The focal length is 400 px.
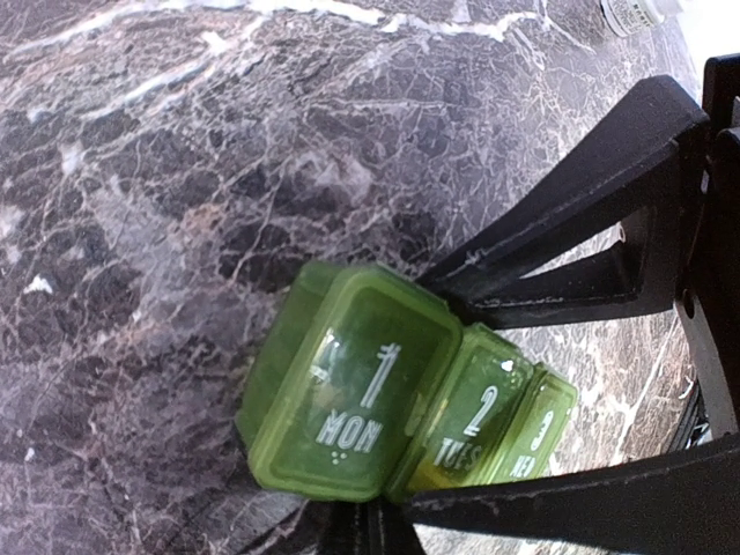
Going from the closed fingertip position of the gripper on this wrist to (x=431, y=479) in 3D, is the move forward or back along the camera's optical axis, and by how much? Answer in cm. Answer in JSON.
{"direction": "back", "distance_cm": 1.7}

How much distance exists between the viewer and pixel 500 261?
3.06 inches

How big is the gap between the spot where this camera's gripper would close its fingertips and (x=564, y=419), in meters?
0.057

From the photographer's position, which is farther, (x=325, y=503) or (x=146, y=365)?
(x=325, y=503)

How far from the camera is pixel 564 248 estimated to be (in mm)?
74

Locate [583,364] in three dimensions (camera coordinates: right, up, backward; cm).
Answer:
(9.6, -3.7, -15.0)

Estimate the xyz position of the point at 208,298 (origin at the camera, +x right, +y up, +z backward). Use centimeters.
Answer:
(-3.1, -0.4, -7.6)

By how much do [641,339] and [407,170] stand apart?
0.184 metres

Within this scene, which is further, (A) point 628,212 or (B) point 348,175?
(B) point 348,175

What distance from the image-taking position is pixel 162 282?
0.071m

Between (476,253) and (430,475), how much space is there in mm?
47

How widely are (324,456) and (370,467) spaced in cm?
1.1

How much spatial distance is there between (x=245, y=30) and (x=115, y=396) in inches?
3.30

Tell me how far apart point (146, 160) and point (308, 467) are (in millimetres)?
65

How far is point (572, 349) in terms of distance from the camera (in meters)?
0.144

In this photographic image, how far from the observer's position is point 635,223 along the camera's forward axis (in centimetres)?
7.6

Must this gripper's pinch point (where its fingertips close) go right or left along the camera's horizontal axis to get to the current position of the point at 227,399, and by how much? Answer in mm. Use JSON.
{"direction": "left", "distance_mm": 31}

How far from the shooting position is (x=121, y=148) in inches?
2.58

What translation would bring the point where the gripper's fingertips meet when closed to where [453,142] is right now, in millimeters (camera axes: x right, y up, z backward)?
(24, 93, -15)

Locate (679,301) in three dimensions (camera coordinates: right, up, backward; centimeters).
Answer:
(9.0, -0.6, -8.7)

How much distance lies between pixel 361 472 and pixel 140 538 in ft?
0.182

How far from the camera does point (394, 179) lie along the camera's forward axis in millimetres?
97

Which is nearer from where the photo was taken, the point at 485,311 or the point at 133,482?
the point at 133,482

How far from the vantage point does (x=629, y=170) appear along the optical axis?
0.193 feet

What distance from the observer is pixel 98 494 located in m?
0.064
